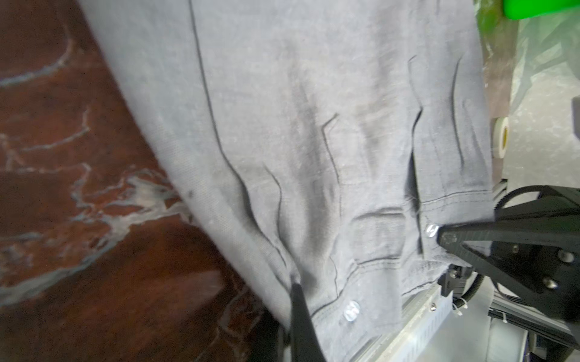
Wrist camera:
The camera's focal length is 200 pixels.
camera-to-point (x=125, y=253) distance:
7.5 cm
camera-to-point (x=364, y=256) distance:
13.4 cm
camera-to-point (x=145, y=284) distance:
8.0 cm
camera-to-point (x=194, y=212) distance:
8.0 cm
